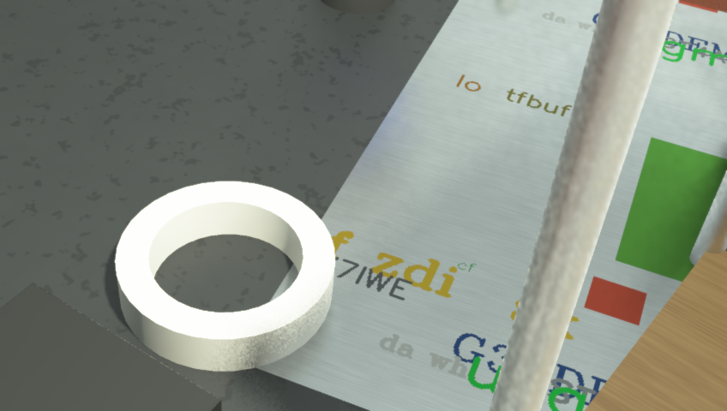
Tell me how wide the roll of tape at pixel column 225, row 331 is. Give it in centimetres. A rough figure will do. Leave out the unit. 10
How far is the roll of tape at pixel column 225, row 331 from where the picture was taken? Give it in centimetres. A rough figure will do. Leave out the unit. 47
